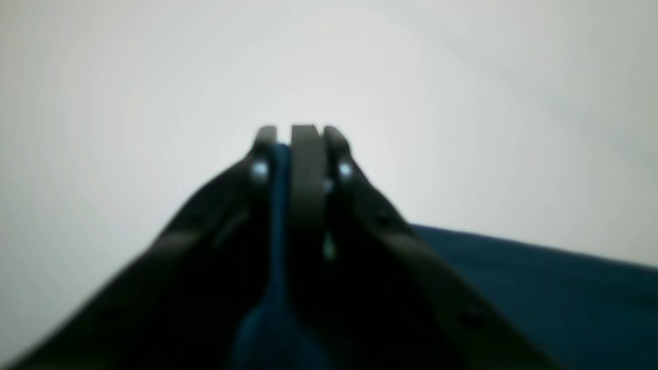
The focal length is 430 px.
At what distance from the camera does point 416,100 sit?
0.825 ft

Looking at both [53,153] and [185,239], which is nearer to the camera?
[185,239]

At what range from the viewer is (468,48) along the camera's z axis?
0.896 ft

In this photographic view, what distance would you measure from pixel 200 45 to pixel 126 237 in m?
0.132

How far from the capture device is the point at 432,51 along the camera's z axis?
270 millimetres

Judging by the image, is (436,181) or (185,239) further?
(436,181)

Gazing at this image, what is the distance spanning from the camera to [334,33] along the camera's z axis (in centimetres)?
27.3

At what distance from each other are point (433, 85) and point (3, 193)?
24.6cm

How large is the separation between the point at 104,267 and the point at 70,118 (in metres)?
0.098

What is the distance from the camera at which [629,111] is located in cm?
25.7

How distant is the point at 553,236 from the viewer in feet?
0.710

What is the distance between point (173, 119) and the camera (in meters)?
0.237

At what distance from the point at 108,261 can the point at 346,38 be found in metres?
0.189

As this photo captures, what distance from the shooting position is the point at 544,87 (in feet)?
0.860

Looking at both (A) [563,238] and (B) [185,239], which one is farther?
(A) [563,238]

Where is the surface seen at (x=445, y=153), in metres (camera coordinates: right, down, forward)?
(0.061, -0.017, 0.235)

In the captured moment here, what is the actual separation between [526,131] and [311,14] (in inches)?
5.91

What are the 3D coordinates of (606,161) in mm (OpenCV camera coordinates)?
(146, -13, 240)

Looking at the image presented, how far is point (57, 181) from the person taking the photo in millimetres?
216

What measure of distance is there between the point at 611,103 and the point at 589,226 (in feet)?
0.279

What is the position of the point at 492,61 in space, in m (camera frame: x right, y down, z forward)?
(0.099, -0.075, 0.269)
